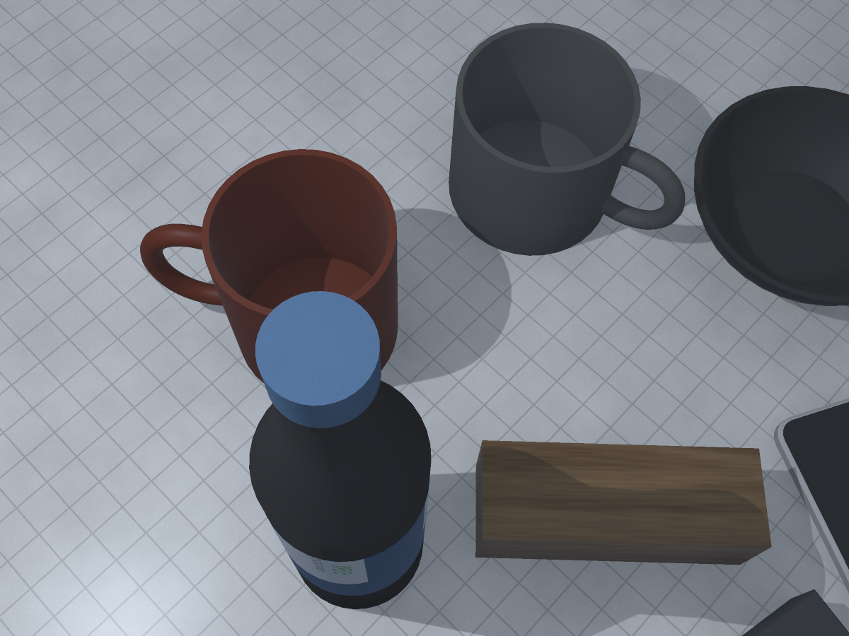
Input: Which has the larger distance to the camera, the mug at column 548, row 123 or the bottle at column 339, row 453?
Output: I'd go with the mug.
Input: How far back from the lens is the bowl at column 780, row 191?
Output: Approximately 520 millimeters.
Input: Tell me the distance from the camera to the spot at column 456, row 168.
Output: 483 millimeters, roughly.
Input: Tell me how far into the scene the spot at column 593, row 71 sits, measured from the camera.
Output: About 482 millimeters.
Input: From the camera's point of view, which is nearer: the spot at column 570, row 61 or the spot at column 113, row 24?
Output: The spot at column 570, row 61 sits closer.
Input: How far away from the viewer does the spot at column 475, row 231 sit?
Output: Maybe 505 millimeters.
